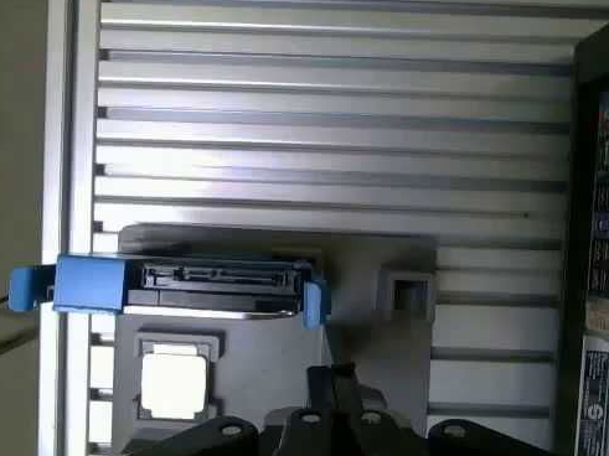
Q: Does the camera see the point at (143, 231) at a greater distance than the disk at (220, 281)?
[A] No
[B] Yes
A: B
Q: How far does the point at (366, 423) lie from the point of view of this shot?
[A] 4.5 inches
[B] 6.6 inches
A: A
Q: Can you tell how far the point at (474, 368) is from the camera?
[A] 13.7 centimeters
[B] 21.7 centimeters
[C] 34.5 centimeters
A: C
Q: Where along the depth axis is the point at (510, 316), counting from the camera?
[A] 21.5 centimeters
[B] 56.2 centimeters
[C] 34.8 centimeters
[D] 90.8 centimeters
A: C
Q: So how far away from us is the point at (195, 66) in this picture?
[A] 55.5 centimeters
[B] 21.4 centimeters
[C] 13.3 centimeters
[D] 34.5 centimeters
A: D
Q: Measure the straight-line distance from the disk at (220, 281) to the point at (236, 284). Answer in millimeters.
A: 6 millimeters.
